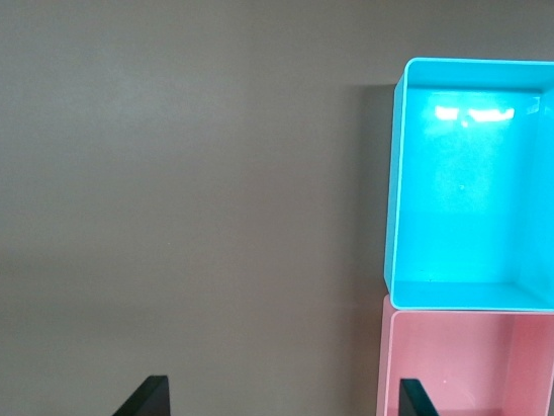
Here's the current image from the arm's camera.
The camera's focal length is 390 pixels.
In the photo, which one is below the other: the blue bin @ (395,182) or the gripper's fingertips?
The gripper's fingertips.
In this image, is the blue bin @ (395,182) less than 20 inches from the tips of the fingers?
Yes.
